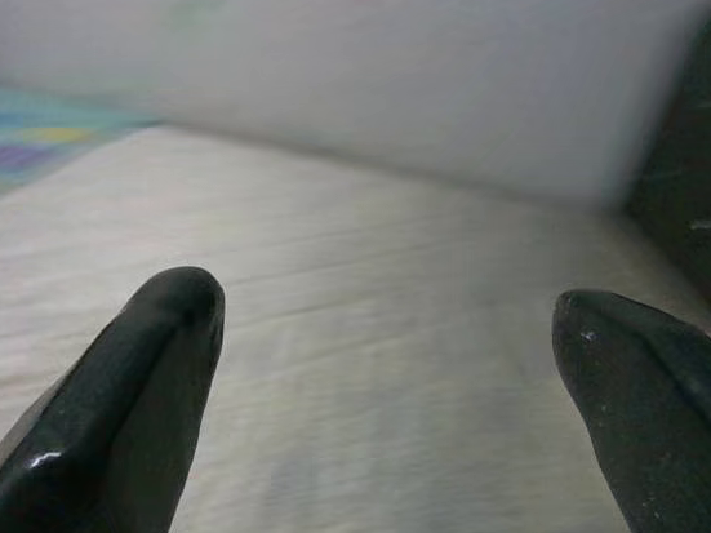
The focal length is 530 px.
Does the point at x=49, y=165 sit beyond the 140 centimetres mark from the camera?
Nope
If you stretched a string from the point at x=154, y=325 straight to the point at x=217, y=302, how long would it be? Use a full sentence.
The 3D distance between the point at x=154, y=325 and the point at x=217, y=302 comes to 2.3 centimetres.
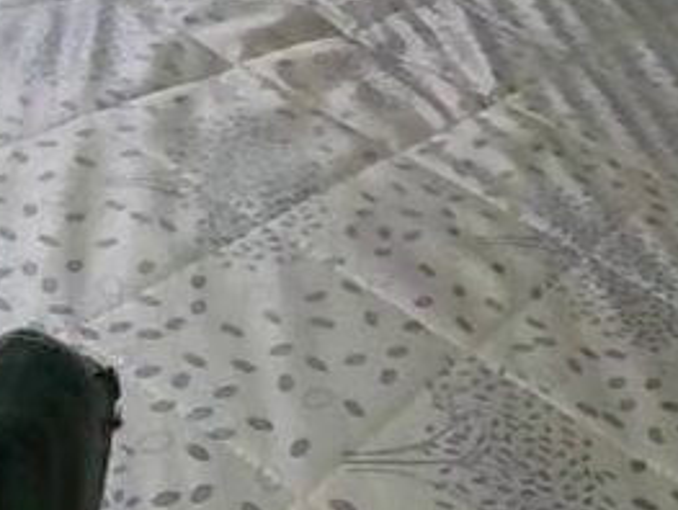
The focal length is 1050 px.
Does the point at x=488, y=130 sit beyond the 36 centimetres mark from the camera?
Yep
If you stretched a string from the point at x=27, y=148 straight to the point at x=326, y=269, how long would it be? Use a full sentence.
The 3D distance between the point at x=27, y=148 and the point at x=326, y=269 comes to 13.0 centimetres.
